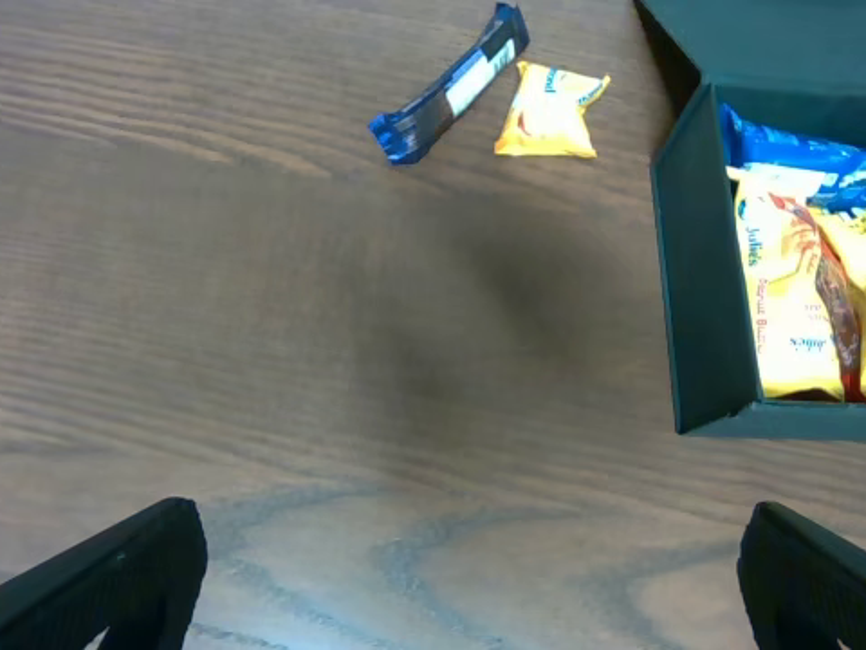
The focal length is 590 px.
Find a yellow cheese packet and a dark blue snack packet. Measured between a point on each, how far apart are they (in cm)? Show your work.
Yellow cheese packet: pixel (545, 129), depth ≈ 36.5 cm
Dark blue snack packet: pixel (405, 129), depth ≈ 35.4 cm
Offset in the image plane ≈ 8.7 cm
Depth offset = 36.5 − 35.4 = 1.1 cm
Straight-line distance = √(offset in the image plane² + depth offset²) = √(8.7² + 1.1²) = 8.8 cm
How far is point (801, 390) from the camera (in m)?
0.283
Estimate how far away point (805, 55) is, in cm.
34.7
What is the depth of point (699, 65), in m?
0.319
